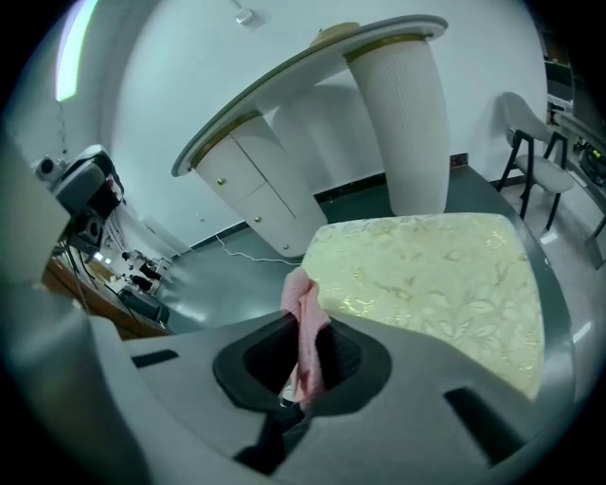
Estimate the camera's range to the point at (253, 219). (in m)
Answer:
0.632
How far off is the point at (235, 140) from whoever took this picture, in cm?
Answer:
42.3
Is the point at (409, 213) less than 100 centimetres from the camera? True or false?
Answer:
True
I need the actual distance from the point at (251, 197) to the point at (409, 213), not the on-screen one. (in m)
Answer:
0.716
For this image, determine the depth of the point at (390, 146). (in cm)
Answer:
42.1
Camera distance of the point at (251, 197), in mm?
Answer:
556
